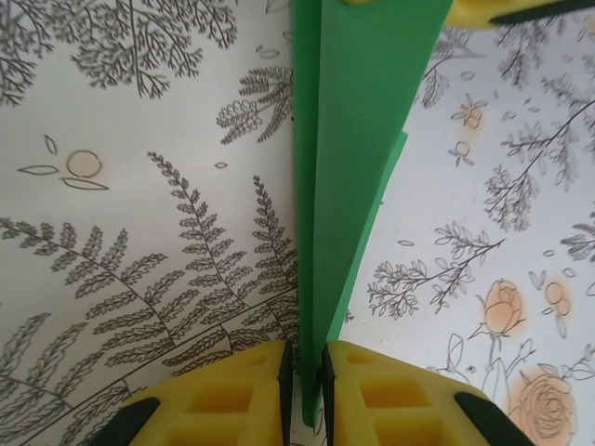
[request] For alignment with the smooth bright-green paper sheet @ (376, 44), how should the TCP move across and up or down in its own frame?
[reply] 16mm right and 73mm up, roughly.
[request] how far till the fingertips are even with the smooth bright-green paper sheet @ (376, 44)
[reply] 24mm ahead.
